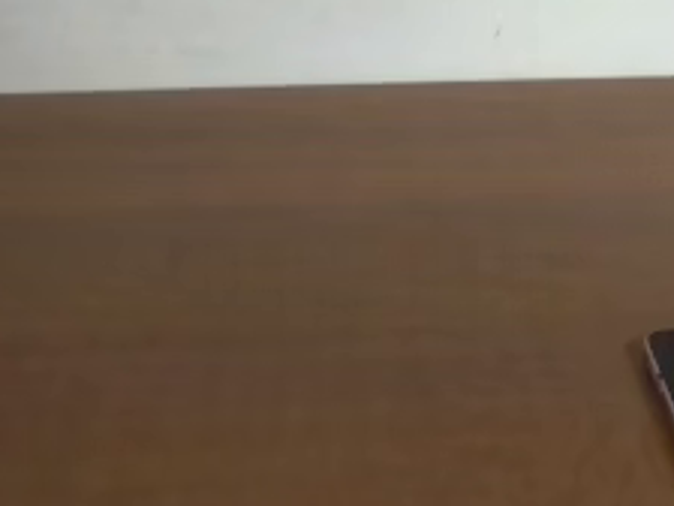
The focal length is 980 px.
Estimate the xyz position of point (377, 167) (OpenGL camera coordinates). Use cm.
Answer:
(2.2, 4.6, -51.8)

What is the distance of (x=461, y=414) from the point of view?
35.7 cm

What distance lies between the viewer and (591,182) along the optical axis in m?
0.50

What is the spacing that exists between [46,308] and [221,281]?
7.3cm

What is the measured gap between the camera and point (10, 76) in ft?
1.95

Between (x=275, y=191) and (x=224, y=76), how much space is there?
135 millimetres

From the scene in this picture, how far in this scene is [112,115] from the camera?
0.58 meters

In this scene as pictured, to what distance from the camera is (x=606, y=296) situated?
417 mm

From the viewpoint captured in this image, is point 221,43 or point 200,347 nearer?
point 200,347

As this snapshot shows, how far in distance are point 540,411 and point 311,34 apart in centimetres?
31.3

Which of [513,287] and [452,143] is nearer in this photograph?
[513,287]

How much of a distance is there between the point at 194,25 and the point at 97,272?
20.6 centimetres

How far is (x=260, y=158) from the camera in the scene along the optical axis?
530 millimetres

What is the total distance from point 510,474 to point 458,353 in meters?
0.07

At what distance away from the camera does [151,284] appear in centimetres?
42.9

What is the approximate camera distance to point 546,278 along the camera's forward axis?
0.43 m

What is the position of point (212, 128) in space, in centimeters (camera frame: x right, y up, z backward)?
(-7.0, 7.1, -55.9)

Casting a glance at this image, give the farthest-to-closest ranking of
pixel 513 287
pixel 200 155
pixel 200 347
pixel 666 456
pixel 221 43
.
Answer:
1. pixel 221 43
2. pixel 200 155
3. pixel 513 287
4. pixel 200 347
5. pixel 666 456

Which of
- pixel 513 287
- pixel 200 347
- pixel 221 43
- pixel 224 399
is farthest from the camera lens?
pixel 221 43

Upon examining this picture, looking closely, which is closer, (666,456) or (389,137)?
(666,456)

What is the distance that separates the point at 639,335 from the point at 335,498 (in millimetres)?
149

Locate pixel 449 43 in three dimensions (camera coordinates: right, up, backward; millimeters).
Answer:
(70, 129, -598)

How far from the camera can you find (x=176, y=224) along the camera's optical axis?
0.47 metres
